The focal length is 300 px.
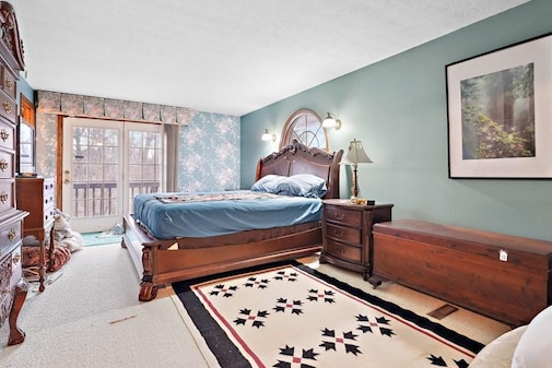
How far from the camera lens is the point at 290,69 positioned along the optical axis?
360cm

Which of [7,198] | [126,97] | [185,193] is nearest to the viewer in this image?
[7,198]

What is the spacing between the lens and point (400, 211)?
3215 millimetres

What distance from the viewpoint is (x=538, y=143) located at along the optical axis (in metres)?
2.15

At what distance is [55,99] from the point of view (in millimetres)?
4644

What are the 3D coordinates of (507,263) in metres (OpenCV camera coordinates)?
(1.46, 0.50, 1.86)

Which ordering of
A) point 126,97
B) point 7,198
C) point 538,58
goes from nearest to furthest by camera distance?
point 7,198 < point 538,58 < point 126,97

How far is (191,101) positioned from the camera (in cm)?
518

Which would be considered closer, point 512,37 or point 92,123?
point 512,37

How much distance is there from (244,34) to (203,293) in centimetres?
234

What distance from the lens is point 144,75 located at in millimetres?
3855

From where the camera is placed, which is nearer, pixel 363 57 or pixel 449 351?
pixel 449 351

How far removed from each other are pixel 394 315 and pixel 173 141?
4.83 meters

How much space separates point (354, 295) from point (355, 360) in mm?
864

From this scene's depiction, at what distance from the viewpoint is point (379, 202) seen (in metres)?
3.45

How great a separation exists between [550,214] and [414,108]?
4.73 ft

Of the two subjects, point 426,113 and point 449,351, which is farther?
point 426,113

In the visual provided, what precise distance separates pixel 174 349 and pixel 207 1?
2.37m

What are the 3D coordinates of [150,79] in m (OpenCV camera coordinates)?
(-1.71, -1.44, 4.00)

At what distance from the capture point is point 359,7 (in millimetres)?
2227

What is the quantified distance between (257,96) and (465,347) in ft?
13.8

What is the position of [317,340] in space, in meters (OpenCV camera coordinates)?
(0.26, 0.95, 1.87)

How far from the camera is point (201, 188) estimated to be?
20.0ft
